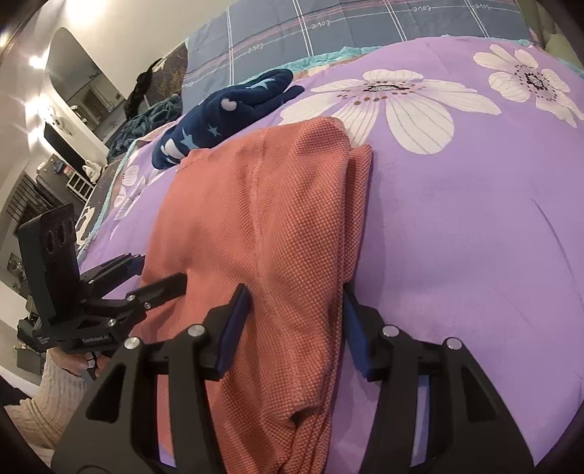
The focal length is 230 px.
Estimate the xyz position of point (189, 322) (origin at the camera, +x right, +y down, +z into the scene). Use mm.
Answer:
(-70, 63, 133)

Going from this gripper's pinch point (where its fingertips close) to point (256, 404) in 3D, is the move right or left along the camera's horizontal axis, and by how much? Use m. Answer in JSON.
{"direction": "left", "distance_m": 0.019}

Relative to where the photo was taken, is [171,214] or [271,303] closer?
[271,303]

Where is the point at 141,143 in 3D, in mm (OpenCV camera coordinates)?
(-564, -326, 648)

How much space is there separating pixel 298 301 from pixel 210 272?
0.07 m

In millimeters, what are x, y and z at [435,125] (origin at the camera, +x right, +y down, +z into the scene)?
(100, -74, 121)

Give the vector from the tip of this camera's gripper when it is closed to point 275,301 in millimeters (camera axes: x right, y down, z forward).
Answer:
(-10, -2, -22)

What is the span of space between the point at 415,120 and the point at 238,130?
0.25 meters

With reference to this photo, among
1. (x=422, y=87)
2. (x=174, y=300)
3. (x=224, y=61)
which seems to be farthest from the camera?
(x=224, y=61)

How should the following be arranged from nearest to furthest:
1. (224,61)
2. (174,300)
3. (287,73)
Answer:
(174,300) → (287,73) → (224,61)

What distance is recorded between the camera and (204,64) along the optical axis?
709 mm

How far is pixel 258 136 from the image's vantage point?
6.30 inches

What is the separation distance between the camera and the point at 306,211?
11.0cm

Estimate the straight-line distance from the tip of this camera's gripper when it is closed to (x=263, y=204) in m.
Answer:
0.06

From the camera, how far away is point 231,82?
2.235 feet

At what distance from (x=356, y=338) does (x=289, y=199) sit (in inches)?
2.93

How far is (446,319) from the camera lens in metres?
0.07

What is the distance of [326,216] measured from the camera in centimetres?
10.7

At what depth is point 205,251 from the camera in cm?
14.8

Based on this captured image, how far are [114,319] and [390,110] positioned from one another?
0.25 metres

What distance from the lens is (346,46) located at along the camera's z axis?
0.50 m

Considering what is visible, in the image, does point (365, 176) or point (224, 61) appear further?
point (224, 61)

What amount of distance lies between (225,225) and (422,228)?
0.12m

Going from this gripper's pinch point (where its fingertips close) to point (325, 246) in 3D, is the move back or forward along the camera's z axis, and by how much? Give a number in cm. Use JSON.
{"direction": "back", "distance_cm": 2.5}

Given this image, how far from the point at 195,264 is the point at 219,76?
85.9 centimetres

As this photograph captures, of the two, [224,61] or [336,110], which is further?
[224,61]

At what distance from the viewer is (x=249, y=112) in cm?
29.4
